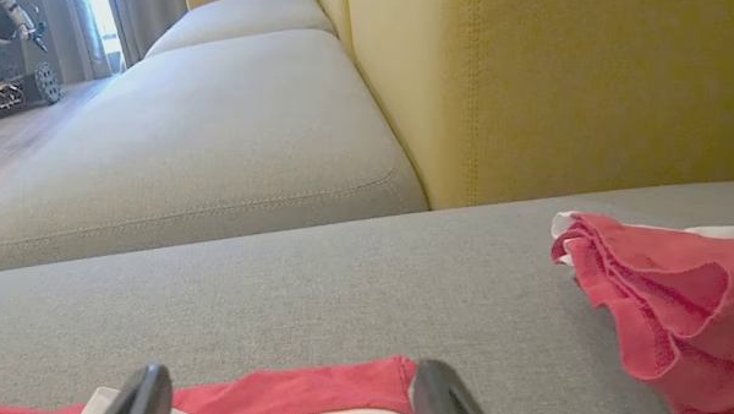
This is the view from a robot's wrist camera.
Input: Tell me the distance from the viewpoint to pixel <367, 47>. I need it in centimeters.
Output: roughly 120.6 centimeters
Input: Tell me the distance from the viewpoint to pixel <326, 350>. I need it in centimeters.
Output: roughly 30.9 centimeters
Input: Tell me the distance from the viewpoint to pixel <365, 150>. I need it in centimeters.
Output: roughly 74.6 centimeters
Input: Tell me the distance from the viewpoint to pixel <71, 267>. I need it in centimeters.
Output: roughly 46.2 centimeters
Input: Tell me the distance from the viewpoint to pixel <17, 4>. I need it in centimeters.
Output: roughly 331.0 centimeters
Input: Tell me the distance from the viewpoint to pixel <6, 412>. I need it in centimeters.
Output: roughly 25.7 centimeters
